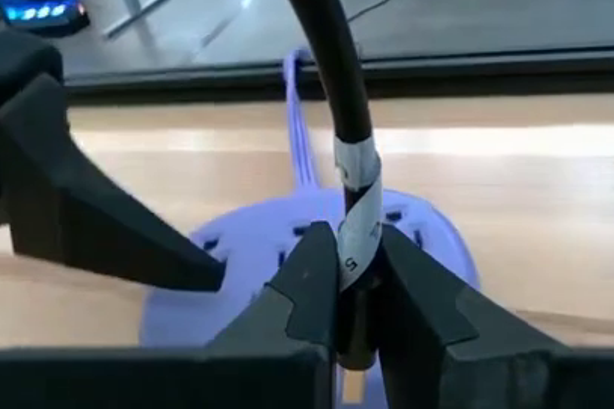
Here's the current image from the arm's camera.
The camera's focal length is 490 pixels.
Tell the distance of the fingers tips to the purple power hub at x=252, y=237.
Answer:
0.075 m
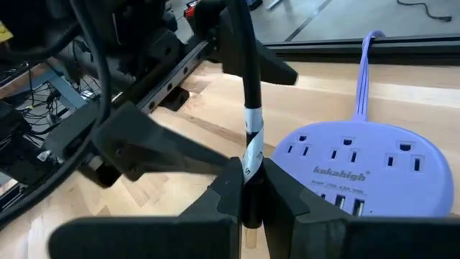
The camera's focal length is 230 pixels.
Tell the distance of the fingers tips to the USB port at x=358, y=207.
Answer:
0.071 m
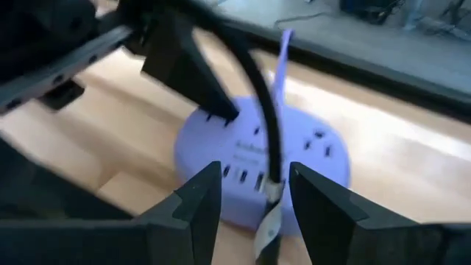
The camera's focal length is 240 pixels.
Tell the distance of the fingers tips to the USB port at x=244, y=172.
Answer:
0.025 m
